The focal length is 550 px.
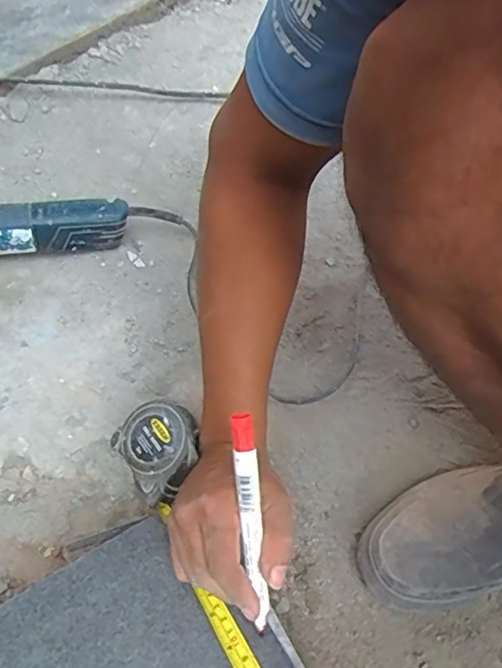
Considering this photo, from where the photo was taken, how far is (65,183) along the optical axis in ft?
2.683

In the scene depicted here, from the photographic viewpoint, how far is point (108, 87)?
0.899 m

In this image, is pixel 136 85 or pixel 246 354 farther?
pixel 136 85

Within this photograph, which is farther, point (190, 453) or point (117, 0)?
point (117, 0)

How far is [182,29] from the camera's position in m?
1.024

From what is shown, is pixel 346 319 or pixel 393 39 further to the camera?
pixel 346 319

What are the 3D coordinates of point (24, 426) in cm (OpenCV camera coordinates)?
(-24.0, 9.8, 56.7)

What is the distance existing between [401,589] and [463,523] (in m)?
0.078

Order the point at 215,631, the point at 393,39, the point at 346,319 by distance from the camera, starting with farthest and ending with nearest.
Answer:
the point at 346,319, the point at 215,631, the point at 393,39

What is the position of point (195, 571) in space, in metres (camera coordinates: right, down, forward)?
(-0.038, 0.163, 0.366)

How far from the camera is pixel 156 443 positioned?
452mm

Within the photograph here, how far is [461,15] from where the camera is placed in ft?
0.709

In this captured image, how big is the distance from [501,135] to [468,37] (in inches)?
1.44

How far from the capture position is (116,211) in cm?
70.6

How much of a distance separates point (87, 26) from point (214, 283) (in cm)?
78.9

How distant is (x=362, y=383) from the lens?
2.044 ft

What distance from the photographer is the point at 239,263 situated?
16.38 inches

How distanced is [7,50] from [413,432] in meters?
0.921

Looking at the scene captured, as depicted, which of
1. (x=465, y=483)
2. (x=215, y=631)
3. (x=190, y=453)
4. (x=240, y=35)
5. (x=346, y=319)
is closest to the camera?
(x=215, y=631)

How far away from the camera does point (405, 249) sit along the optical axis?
0.265 m

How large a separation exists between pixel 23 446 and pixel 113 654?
0.247m

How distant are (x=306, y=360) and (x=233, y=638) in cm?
32.6

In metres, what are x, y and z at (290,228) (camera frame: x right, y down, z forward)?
(0.029, -0.079, 0.430)
